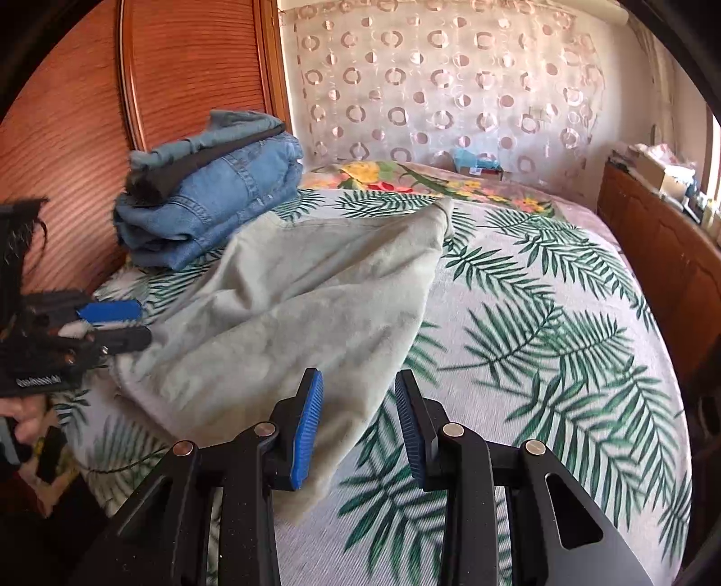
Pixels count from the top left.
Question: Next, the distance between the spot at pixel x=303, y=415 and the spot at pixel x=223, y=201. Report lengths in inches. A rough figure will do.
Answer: 11 in.

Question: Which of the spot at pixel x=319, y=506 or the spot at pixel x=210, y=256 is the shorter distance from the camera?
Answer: The spot at pixel x=319, y=506.

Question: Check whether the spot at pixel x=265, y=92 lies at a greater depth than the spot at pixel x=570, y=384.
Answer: Yes.

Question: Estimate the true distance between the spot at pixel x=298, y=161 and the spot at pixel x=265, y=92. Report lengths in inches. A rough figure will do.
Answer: 40 in.

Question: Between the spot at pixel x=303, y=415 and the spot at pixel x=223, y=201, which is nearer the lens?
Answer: The spot at pixel x=303, y=415.

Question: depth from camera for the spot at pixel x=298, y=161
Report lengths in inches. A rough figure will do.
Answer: 15 in.

